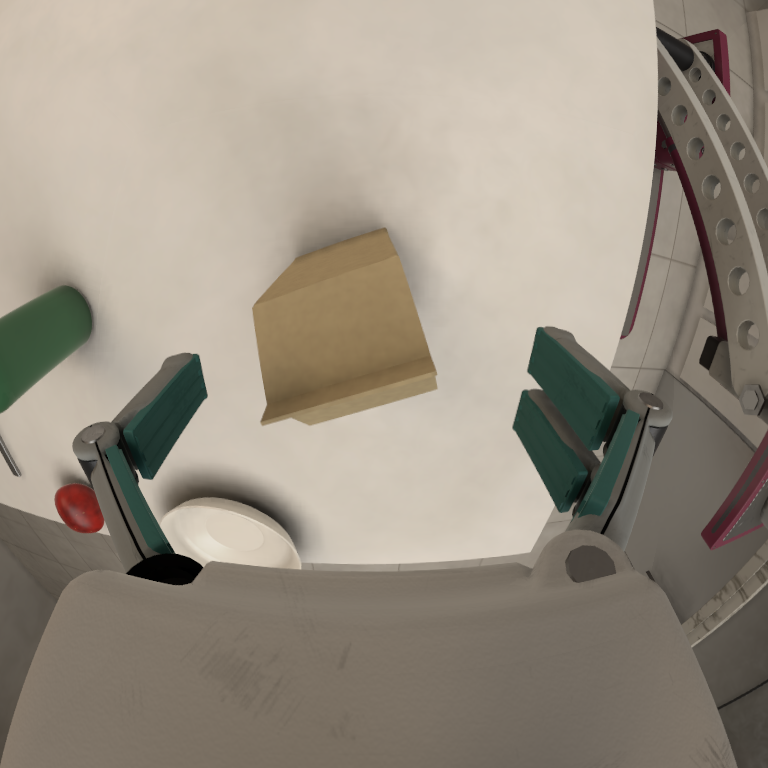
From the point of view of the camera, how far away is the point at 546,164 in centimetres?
25.4

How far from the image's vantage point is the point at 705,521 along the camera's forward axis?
0.93m

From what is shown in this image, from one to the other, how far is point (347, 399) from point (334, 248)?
15.5 cm

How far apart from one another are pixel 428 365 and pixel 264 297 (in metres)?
0.10

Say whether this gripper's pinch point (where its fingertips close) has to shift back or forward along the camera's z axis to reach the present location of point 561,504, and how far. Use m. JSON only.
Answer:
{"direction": "back", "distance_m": 0.029}

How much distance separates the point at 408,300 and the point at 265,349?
0.07m

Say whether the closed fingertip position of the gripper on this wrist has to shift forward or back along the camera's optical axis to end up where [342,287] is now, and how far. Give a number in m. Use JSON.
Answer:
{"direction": "forward", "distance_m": 0.039}

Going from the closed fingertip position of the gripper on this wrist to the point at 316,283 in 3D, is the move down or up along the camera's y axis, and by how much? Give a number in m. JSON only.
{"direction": "up", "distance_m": 0.046}

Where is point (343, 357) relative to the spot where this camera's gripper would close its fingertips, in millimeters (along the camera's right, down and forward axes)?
(-11, -9, 32)

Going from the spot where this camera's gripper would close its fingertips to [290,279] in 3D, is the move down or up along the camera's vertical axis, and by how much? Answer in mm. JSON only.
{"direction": "up", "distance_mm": 58}

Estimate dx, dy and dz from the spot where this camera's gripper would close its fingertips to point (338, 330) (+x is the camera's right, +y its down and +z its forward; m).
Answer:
(-0.014, -0.022, 0.035)

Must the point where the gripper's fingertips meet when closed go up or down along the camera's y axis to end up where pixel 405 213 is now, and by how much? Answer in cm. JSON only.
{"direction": "up", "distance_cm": 13.5}

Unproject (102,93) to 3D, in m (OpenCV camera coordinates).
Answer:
(-0.255, -0.263, 0.188)

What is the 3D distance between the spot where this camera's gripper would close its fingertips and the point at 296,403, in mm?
42

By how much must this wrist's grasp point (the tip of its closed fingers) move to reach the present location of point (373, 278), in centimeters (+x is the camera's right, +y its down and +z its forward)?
(0.2, -4.7, 3.7)

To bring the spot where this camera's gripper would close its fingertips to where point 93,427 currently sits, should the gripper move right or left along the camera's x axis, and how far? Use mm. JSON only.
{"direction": "left", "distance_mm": 72}

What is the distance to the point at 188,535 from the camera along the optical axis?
0.45 meters

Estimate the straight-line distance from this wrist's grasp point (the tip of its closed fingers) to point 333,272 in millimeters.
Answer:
76

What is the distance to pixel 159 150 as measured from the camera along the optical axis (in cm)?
22.9

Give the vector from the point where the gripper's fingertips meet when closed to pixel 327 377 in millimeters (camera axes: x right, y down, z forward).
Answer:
(-18, 0, 32)
